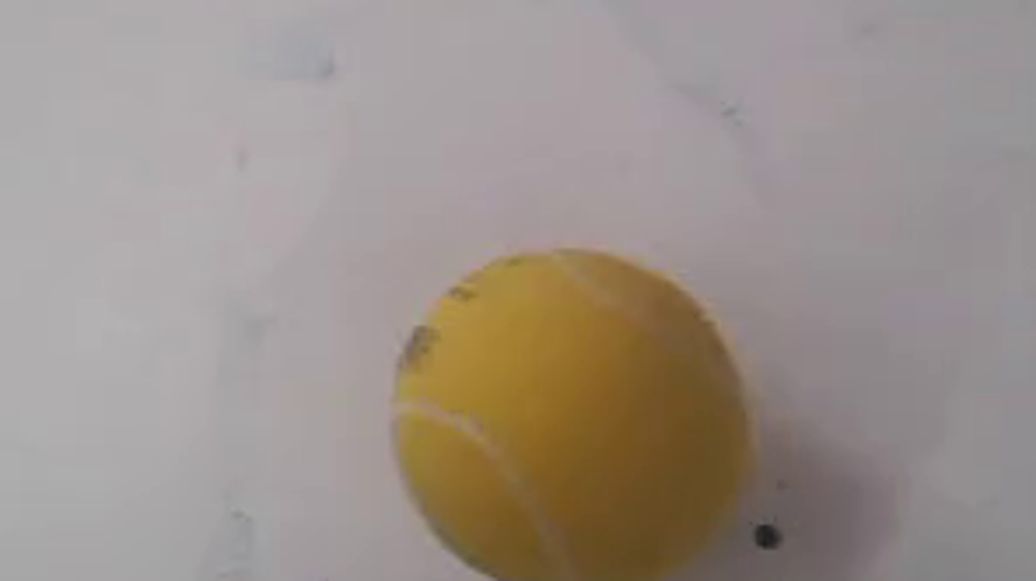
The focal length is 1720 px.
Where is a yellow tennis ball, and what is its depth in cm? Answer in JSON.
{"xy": [565, 421], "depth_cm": 26.6}
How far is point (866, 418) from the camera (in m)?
0.311
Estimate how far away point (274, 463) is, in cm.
33.7
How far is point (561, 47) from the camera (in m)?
0.347
